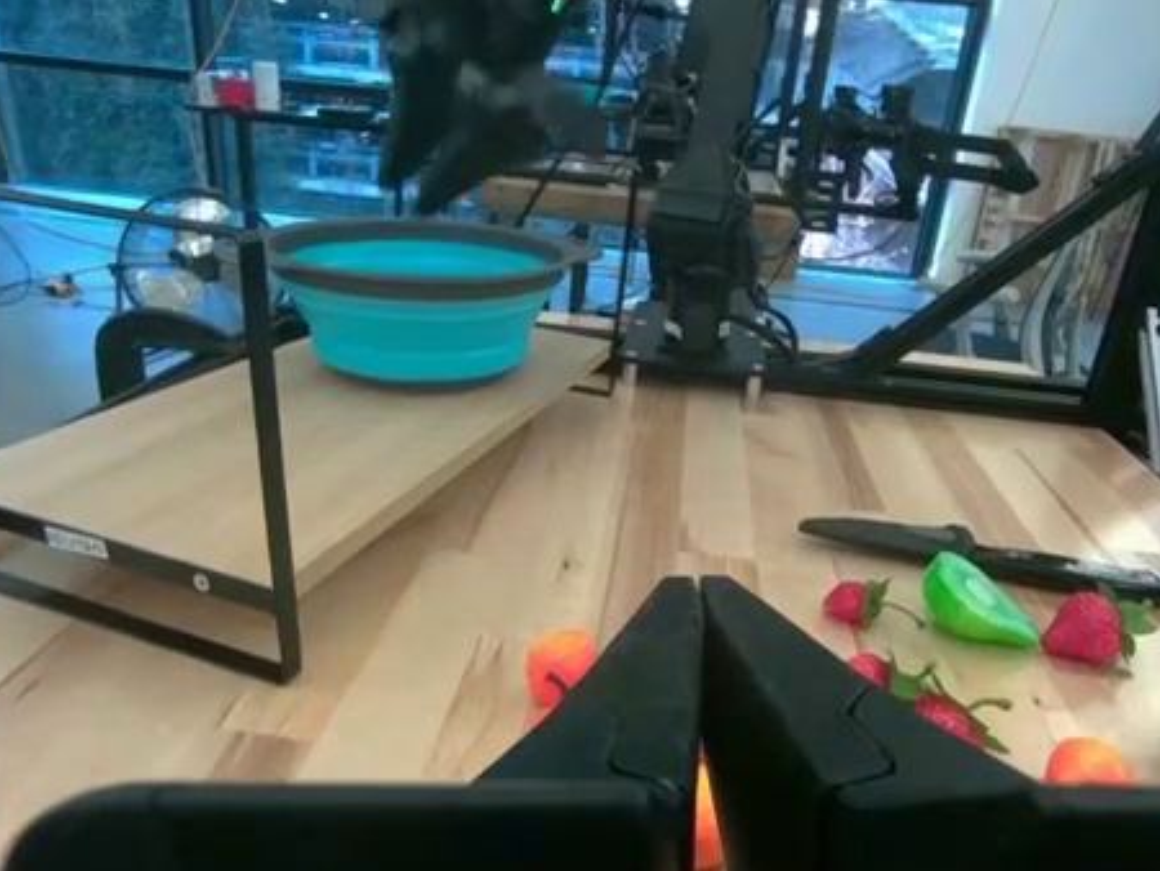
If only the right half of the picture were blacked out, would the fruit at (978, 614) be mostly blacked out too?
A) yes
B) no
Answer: A) yes
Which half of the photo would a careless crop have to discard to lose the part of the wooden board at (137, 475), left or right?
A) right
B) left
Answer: B) left
